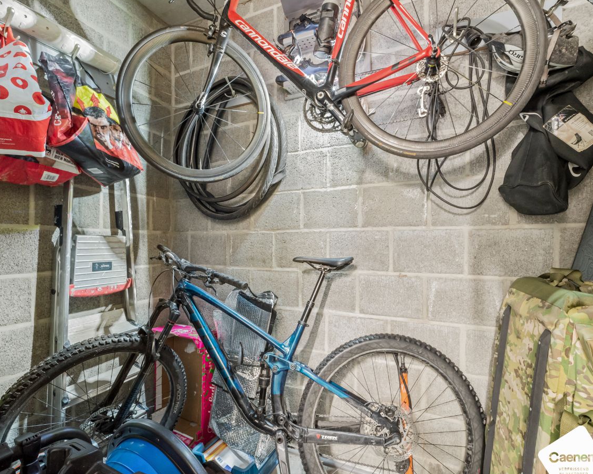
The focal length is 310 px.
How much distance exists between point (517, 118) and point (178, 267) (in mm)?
1601

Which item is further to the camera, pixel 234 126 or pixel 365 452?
pixel 234 126

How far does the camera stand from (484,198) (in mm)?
1388

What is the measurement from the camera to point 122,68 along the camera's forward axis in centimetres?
148

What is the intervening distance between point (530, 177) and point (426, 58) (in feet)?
1.98

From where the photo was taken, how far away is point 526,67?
111 centimetres

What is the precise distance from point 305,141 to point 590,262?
1330 millimetres

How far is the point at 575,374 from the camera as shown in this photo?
2.50ft

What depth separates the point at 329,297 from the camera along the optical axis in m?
1.66

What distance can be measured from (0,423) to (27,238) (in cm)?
75

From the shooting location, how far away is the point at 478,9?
1.40 metres

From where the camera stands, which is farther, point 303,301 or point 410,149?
point 303,301

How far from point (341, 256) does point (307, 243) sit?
204mm

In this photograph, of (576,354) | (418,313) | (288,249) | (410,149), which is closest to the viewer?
(576,354)

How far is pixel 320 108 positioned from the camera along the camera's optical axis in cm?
137

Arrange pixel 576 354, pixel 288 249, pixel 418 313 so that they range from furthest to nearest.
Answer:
pixel 288 249
pixel 418 313
pixel 576 354

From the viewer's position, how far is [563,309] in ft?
2.73

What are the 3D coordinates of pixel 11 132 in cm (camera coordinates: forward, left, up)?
(108, 101, 37)

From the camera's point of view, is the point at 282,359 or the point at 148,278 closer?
the point at 282,359

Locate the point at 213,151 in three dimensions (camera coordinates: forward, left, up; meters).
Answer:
(2.02, 0.54, 0.56)

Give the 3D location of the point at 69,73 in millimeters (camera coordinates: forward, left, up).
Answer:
(1393, 1024, 738)

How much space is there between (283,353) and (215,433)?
647 millimetres

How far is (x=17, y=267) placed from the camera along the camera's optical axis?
1.34 meters
